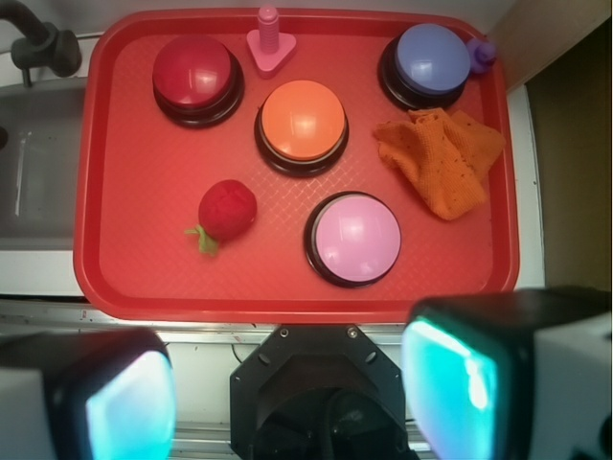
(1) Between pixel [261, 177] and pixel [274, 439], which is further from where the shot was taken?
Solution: pixel [261, 177]
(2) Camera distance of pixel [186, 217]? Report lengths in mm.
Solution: 292
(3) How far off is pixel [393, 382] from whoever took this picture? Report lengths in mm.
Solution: 261
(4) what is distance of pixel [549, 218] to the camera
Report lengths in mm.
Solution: 302
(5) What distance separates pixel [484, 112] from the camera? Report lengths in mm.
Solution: 308
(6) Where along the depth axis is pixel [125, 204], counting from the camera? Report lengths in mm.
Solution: 292
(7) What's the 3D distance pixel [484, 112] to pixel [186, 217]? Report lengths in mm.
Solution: 312
